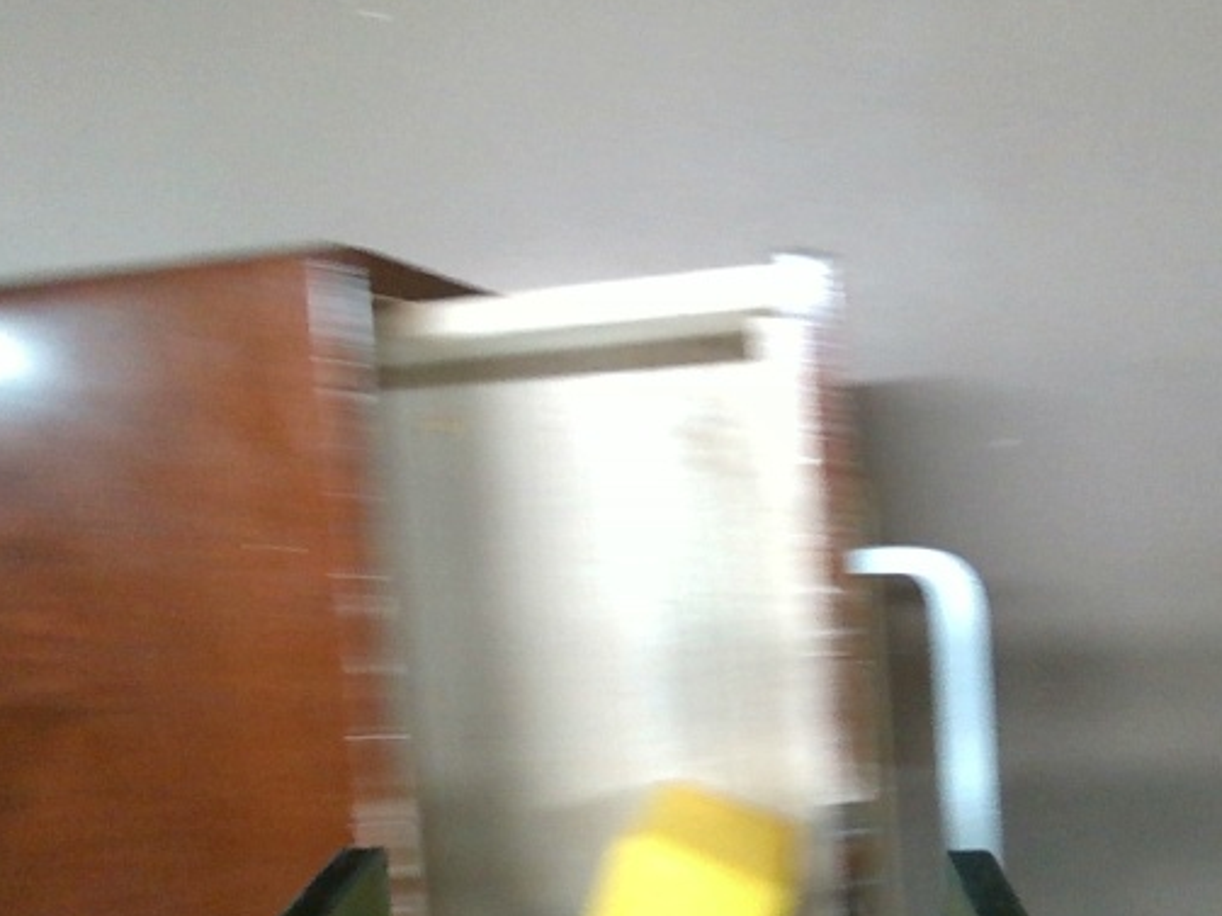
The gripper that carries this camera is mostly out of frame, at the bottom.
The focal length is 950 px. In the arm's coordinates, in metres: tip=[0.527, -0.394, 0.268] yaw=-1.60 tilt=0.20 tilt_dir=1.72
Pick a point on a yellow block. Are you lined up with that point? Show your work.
Yellow block: at (693, 907)
Going straight down, the gripper lands at: (769, 683)
Gap right in the image ~ -0.017 m
Gap up in the image ~ -0.055 m
Image right, in the arm's axes = (cos(yaw), sin(yaw)) = (cos(-1.60), sin(-1.60)) = (-0.029, -1.000)
Image up, in the arm's axes = (-sin(yaw), cos(yaw)) = (1.000, -0.029)
Move = gap right * image right + gap up * image up = -0.017 * (-0.029, -1.000) + (-0.055) * (1.000, -0.029) = (-0.055, 0.019) m
Target = tip + move = (0.527, -0.394) + (-0.055, 0.019) = (0.472, -0.375) m
Length of the move = sqrt((-0.055)**2 + 0.019**2) = 0.058 m
Lined up (within 0.02 m)? 0.058 >= 0.02, so no
